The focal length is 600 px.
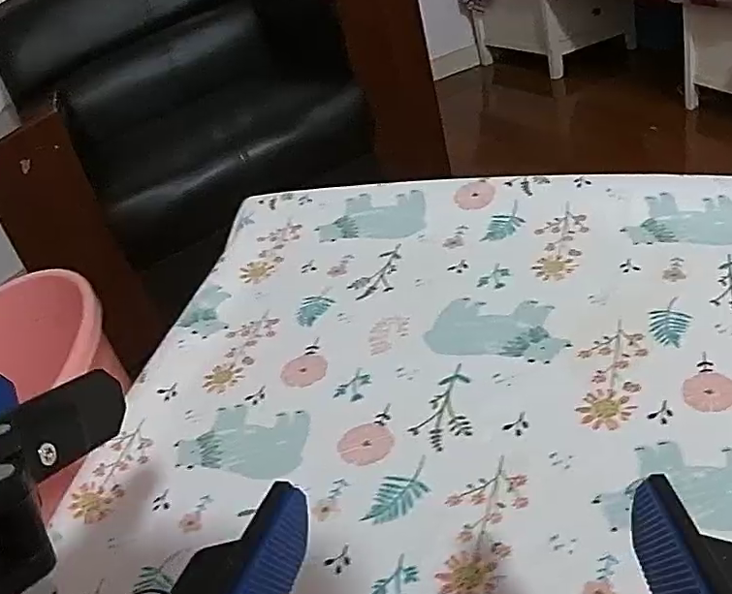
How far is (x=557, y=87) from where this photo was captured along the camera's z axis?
1.793m

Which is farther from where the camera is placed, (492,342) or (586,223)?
(586,223)

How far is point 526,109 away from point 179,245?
1126 mm

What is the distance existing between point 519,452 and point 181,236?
966 mm

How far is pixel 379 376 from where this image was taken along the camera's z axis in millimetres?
265

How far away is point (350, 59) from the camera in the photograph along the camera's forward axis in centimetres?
110.8

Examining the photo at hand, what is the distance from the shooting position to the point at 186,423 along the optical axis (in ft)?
0.900

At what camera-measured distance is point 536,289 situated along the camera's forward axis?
280 mm

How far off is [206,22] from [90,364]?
1.350 metres

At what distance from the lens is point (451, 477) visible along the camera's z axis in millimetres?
214

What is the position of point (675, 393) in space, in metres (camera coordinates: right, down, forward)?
(0.120, 0.037, 0.209)

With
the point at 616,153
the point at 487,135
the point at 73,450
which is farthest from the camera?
the point at 487,135

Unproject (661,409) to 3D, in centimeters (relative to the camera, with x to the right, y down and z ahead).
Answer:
(11.2, 4.3, 20.6)

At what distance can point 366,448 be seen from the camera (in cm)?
23.6

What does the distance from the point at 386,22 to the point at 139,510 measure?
42.35 inches

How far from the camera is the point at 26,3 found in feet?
4.035

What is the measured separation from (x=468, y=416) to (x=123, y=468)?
16.3 centimetres

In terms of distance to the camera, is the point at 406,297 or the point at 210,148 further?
the point at 210,148

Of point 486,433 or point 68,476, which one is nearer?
point 486,433

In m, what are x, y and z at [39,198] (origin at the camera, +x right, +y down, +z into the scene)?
(-0.578, -0.176, 0.925)

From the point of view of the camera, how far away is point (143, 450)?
0.267 meters

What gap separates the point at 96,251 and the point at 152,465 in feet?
2.867

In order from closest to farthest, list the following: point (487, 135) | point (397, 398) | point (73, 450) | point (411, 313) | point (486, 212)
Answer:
point (73, 450)
point (397, 398)
point (411, 313)
point (486, 212)
point (487, 135)
